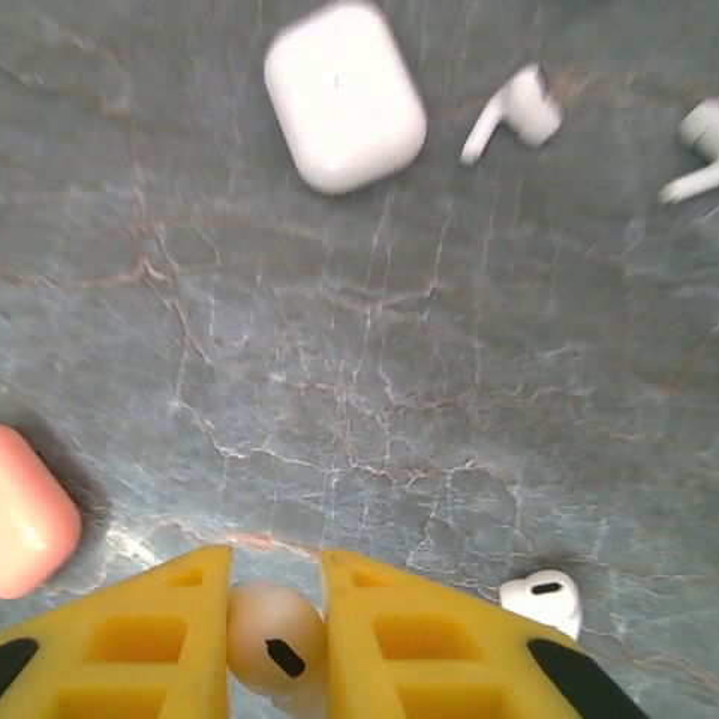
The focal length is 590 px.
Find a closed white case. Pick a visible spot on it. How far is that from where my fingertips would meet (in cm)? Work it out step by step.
Where the fingertips would meet: pixel (282, 574), depth ≈ 9.3 cm
Closed white case: pixel (345, 98), depth ≈ 18.7 cm
Ahead = object depth - fingertip depth = 18.7 - 9.3 = 9.4 cm
Right of the fingertips ≈ 2.0 cm
Down from the fingertips ≈ -11.7 cm
Straight-line distance = √(ahead² + right² + down²) = √(9.4² + 2.0² + (-11.7)²) = 15.1 cm
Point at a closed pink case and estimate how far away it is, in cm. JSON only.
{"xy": [2, 511], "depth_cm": 20.6}
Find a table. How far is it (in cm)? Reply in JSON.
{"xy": [454, 285], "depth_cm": 19.3}
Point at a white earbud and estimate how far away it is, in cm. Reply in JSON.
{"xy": [274, 637], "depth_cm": 8.3}
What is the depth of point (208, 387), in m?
0.211
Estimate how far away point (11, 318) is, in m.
0.234
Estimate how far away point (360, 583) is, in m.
0.078
